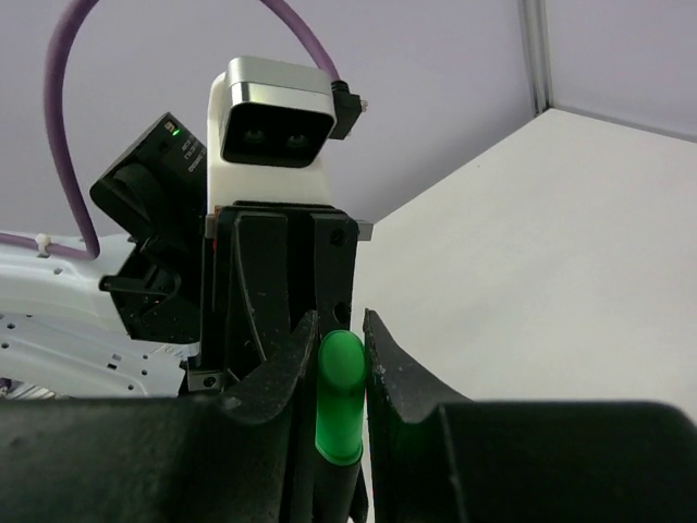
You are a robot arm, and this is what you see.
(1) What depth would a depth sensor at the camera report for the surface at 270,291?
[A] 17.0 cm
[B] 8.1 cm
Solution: A
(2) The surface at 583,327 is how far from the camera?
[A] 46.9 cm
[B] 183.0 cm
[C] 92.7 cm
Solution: A
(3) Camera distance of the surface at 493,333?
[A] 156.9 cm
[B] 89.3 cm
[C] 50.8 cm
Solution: C
